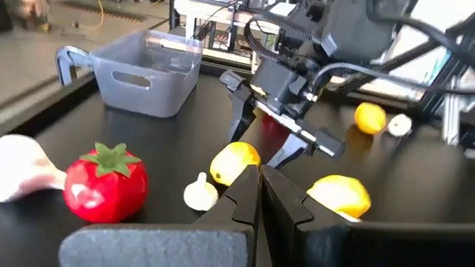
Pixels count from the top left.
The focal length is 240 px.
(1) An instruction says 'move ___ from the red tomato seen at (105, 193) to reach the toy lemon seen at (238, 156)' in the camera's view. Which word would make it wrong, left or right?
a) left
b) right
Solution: a
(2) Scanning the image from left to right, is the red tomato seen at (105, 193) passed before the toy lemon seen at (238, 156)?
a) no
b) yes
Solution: b
